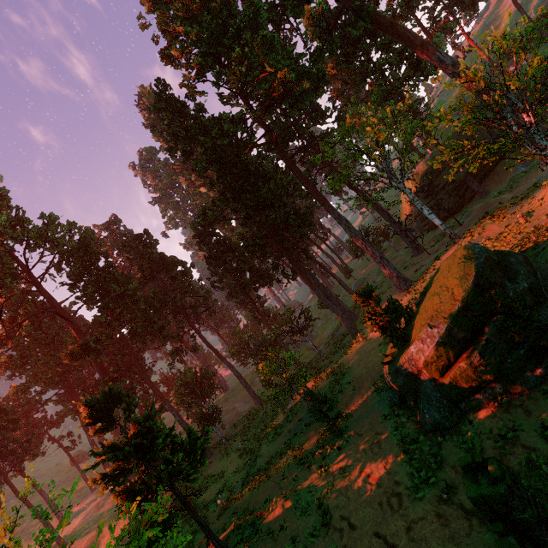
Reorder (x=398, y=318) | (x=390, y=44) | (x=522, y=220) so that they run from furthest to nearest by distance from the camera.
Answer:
(x=390, y=44), (x=522, y=220), (x=398, y=318)

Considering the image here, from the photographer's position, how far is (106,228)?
56.2 metres

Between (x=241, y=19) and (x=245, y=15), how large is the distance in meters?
0.58

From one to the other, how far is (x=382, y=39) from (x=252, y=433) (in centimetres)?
4479

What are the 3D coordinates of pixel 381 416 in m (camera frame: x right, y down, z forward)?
(6.15, 8.16, 15.68)

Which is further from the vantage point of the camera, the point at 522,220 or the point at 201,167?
the point at 201,167

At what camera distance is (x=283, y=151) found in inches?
1130

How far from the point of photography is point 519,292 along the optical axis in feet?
36.3

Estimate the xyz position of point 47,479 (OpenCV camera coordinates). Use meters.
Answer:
(-52.13, 47.40, 63.06)

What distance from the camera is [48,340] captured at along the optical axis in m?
40.7

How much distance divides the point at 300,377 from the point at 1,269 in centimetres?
3645

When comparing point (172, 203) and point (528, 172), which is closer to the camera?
point (528, 172)

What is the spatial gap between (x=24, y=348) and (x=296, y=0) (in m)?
54.0

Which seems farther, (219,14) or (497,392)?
(219,14)

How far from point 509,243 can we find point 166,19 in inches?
1403

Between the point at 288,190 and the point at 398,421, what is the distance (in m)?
24.5

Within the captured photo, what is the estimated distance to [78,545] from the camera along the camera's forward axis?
104ft

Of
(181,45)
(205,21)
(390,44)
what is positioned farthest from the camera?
(390,44)

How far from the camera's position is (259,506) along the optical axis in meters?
16.5

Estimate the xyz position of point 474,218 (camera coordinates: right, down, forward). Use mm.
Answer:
(20358, -5600, 27781)

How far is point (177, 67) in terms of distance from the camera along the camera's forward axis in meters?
26.9

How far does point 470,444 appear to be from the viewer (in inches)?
426

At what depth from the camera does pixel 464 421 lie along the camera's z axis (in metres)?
11.8
